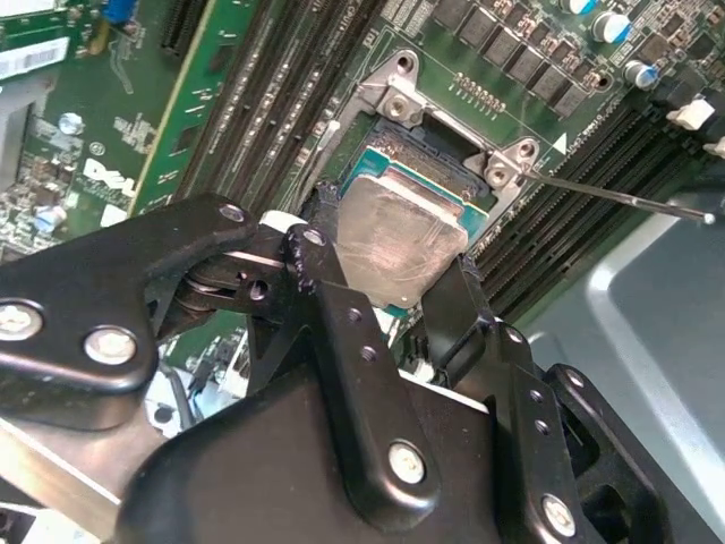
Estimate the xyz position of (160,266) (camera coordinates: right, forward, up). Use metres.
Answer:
(-0.035, 0.078, 0.001)

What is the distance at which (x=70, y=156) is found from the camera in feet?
0.57

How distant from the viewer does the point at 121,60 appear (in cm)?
15.3

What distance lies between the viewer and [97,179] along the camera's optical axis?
0.18 m

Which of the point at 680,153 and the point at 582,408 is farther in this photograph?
the point at 680,153

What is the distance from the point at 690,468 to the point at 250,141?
17.9cm

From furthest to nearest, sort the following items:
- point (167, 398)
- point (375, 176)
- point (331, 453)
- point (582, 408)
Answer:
1. point (167, 398)
2. point (375, 176)
3. point (582, 408)
4. point (331, 453)

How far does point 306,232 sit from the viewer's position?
4.42 inches

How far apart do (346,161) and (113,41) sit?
0.09 m

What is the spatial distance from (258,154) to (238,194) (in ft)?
0.06

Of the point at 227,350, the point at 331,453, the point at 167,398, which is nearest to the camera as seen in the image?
the point at 331,453

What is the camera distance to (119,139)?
0.556 feet

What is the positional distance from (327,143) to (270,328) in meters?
0.09

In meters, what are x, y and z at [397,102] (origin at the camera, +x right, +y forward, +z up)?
(0.013, 0.154, 0.057)

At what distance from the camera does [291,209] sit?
0.599ft

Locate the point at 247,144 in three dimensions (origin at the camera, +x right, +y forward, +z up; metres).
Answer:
(-0.042, 0.166, 0.047)

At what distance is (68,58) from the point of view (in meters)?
0.13

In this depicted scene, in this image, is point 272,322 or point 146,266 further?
point 272,322

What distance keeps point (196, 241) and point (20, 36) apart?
71mm

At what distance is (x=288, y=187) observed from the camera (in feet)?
0.58

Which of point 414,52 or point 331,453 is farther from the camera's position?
point 414,52

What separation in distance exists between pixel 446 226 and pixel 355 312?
65 millimetres

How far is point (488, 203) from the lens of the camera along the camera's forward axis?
181 mm
